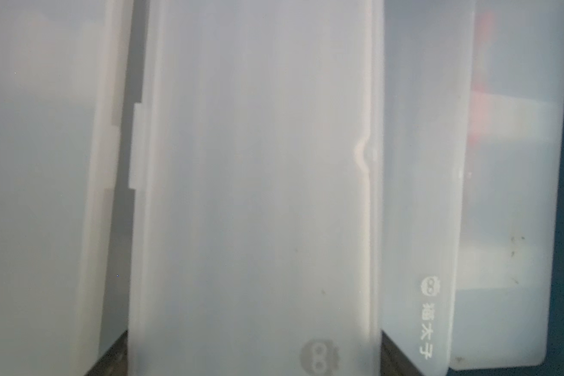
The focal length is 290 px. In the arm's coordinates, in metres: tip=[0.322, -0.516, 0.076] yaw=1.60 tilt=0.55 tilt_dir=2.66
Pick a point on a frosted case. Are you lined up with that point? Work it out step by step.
Frosted case: at (255, 154)
Where the gripper would land: (246, 333)
Error right in the image ≈ -0.002 m
Error up in the image ≈ 0.058 m
Image right, in the arm's axes = (cos(yaw), sin(yaw)) = (cos(1.60), sin(1.60)) = (-0.029, 1.000)
Image up, in the arm's axes = (-sin(yaw), cos(yaw)) = (-1.000, -0.029)
Move = error right × image right + error up × image up = -0.002 × (-0.029, 1.000) + 0.058 × (-1.000, -0.029) = (-0.058, -0.004) m
Target = tip + move = (0.322, -0.516) + (-0.058, -0.004) = (0.264, -0.520) m
Distance to move = √((-0.058)² + (-0.004)²) = 0.058 m
Lined up (within 0.02 m)? 0.058 ≥ 0.02, so no
